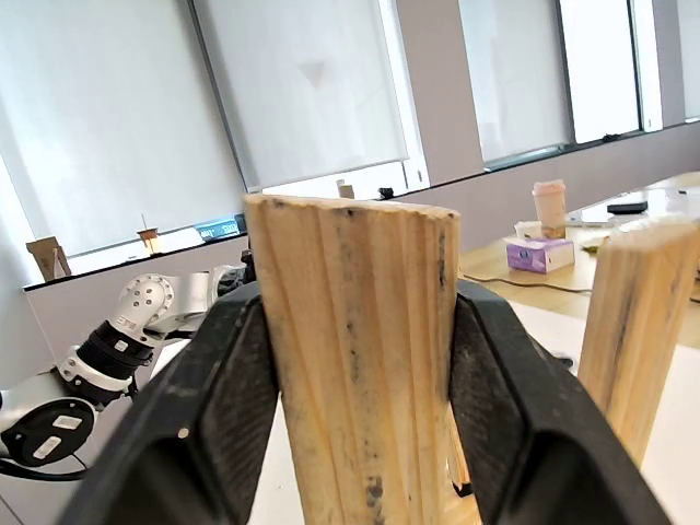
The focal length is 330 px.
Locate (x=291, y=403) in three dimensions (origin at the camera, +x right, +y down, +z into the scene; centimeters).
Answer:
(-1.5, 3.1, 7.8)

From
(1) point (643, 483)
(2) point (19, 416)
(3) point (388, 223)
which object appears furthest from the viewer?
(2) point (19, 416)

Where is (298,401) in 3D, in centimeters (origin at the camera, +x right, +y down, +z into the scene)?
(-1.4, 3.0, 7.8)

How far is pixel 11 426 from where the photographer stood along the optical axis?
0.996ft

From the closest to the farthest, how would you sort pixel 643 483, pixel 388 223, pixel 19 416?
1. pixel 643 483
2. pixel 388 223
3. pixel 19 416

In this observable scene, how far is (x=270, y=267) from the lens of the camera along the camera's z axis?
0.070 meters

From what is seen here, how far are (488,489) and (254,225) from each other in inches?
2.67

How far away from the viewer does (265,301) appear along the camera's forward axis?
2.86 inches

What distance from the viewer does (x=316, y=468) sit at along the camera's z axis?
82 mm

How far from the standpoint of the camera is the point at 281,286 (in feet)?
0.232

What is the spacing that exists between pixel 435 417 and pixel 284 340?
0.133 ft

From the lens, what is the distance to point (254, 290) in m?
0.077

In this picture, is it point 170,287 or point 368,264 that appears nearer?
point 368,264

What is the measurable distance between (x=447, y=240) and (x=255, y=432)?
5.6 centimetres

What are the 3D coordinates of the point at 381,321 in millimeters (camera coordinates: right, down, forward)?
(5, 10, 72)

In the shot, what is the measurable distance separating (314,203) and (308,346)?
31 mm

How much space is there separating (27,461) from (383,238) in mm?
453

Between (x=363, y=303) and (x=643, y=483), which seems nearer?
(x=643, y=483)

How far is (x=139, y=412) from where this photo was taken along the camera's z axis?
2.12 inches

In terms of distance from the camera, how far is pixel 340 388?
0.249 feet

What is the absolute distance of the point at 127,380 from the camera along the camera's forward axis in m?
0.364

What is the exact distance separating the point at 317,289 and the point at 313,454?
0.140ft

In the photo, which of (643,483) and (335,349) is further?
(335,349)
